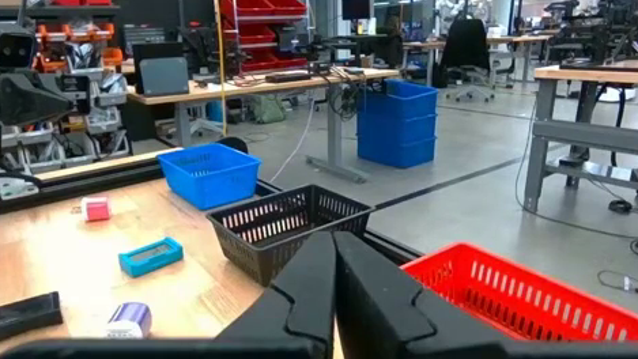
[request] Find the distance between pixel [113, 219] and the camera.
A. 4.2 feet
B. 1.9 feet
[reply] B.
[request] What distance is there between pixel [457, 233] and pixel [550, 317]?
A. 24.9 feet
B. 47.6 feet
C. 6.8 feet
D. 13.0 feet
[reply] C.
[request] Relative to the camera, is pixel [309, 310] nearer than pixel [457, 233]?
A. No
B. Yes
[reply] B.
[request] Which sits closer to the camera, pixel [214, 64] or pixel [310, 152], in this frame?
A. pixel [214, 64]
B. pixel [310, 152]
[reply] A.
